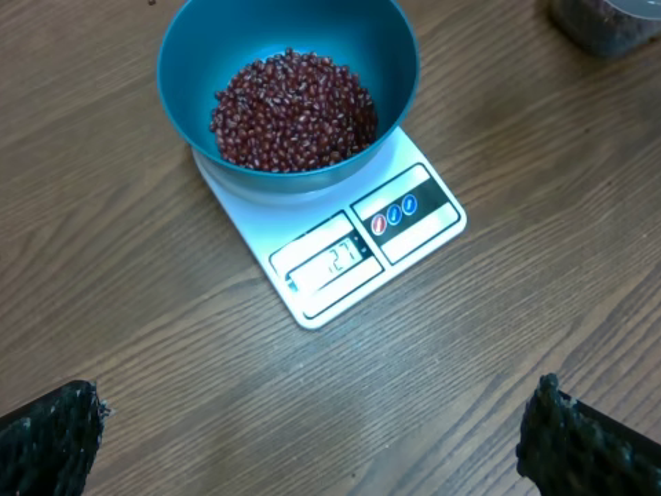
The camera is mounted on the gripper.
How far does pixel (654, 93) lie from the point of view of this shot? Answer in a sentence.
The z-distance from the camera to pixel (654, 93) is 15.7 inches.

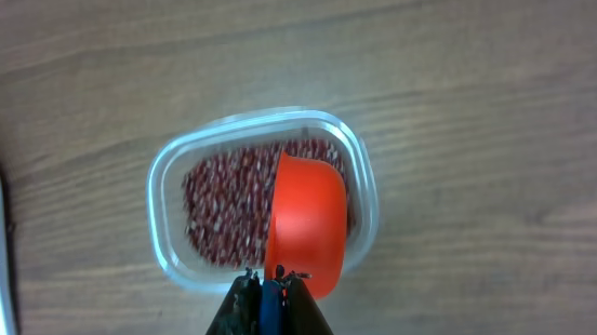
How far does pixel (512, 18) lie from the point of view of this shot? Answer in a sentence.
The z-distance from the camera to pixel (512, 18) is 12.3 inches.

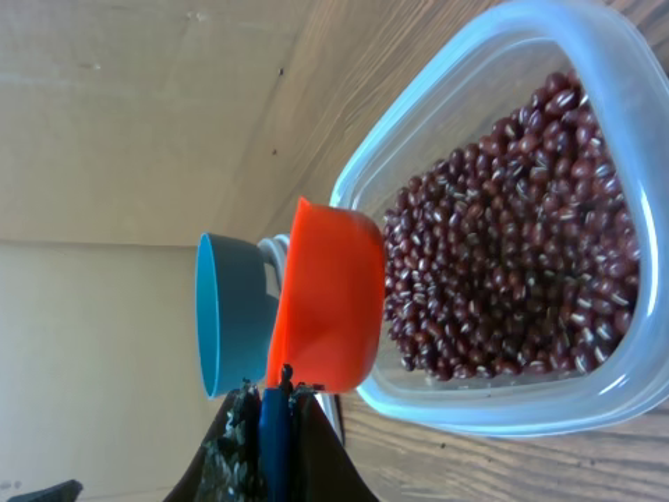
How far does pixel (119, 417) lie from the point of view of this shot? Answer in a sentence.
The z-distance from the camera to pixel (119, 417) is 42.5 inches.

